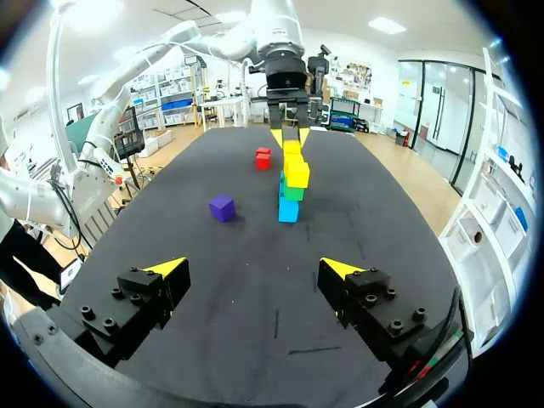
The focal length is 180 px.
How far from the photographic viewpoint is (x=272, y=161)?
1.574ft

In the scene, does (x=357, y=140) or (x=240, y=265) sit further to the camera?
(x=357, y=140)

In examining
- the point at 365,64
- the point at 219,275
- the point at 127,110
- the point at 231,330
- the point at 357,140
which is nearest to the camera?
the point at 231,330

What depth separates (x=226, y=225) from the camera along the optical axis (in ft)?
0.946

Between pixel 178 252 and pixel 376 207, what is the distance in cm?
37.5

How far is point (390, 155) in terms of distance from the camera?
261.3 centimetres

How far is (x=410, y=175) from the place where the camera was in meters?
2.061

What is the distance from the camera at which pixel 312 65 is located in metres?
1.974

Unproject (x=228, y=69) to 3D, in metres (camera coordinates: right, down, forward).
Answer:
(-0.742, -2.972, 3.318)

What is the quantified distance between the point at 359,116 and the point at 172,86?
198.14 inches

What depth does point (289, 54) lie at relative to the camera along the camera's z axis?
250 mm

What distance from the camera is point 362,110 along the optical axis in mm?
3866

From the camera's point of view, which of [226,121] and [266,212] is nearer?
[266,212]

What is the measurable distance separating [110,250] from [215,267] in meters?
0.207

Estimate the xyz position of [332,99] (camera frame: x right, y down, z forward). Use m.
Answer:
(1.754, -2.388, 3.640)

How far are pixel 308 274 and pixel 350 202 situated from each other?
0.192m

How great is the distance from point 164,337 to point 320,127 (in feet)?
9.487

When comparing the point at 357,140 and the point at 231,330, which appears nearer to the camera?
the point at 231,330

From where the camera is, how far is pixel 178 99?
3851mm

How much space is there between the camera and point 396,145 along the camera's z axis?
3191 mm

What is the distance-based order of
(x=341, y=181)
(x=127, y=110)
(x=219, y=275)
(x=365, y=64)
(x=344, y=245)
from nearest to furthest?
1. (x=219, y=275)
2. (x=344, y=245)
3. (x=341, y=181)
4. (x=127, y=110)
5. (x=365, y=64)

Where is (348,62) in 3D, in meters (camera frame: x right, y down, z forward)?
(2.303, -3.539, 3.250)

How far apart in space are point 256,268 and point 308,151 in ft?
1.399
